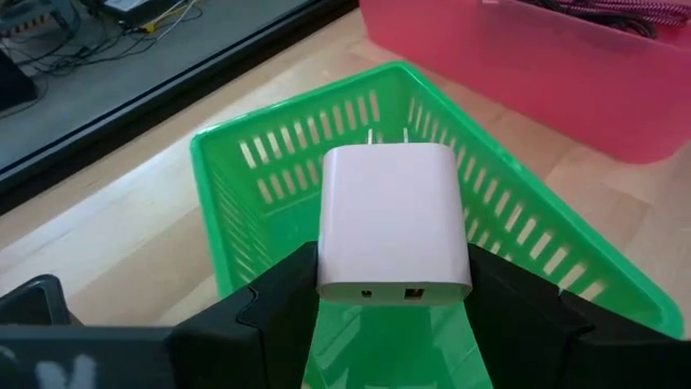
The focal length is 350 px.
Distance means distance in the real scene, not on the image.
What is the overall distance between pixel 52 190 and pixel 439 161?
0.25 metres

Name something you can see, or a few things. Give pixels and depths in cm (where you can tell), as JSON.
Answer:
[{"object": "pale pink cube-shaped plug block", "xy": [394, 220], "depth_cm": 9.5}, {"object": "prongs", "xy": [370, 137]}, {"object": "green basket", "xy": [270, 162], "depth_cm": 17.8}]

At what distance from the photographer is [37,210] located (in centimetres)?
21.5

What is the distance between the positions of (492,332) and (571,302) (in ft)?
0.07

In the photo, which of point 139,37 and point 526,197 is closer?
point 526,197

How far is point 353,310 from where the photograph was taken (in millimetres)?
155

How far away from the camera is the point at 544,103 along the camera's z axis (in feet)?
0.68

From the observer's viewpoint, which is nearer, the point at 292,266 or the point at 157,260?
the point at 292,266

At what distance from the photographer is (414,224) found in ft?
0.31

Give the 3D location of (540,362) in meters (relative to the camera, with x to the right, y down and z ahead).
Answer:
(0.034, 0.029, 0.061)

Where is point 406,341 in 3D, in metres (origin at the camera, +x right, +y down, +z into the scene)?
(0.024, 0.060, 0.145)

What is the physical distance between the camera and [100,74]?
2.02m

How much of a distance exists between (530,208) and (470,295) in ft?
0.17

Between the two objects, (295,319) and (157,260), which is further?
(157,260)

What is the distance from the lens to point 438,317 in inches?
5.91

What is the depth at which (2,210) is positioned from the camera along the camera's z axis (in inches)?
8.53

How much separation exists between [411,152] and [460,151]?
54 mm

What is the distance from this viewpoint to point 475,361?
0.454 ft
